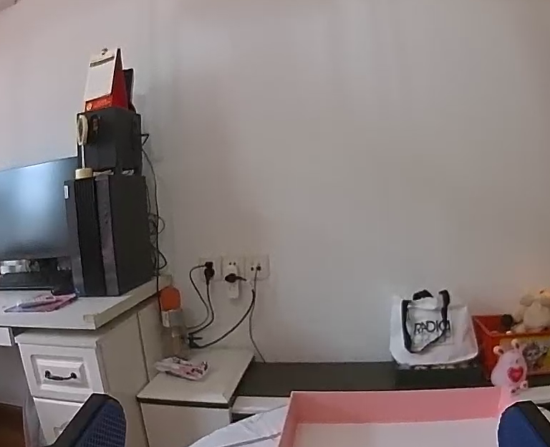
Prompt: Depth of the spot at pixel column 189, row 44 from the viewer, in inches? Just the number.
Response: 70.3

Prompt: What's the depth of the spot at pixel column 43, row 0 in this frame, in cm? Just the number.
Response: 187.1

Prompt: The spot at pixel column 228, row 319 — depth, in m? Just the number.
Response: 1.825

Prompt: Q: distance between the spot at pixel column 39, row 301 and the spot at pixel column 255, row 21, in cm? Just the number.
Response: 135.7

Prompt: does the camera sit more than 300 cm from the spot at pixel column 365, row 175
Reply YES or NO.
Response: NO

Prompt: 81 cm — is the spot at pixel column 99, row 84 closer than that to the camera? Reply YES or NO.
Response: NO

